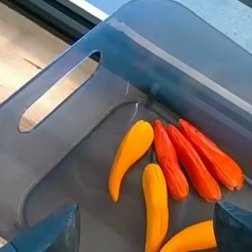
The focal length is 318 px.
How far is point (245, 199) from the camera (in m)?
0.21
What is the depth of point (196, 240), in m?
0.19
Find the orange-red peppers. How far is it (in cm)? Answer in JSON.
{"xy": [181, 180], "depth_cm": 19.8}
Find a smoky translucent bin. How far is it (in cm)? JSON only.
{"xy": [58, 131], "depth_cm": 21.6}
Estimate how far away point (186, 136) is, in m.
0.21
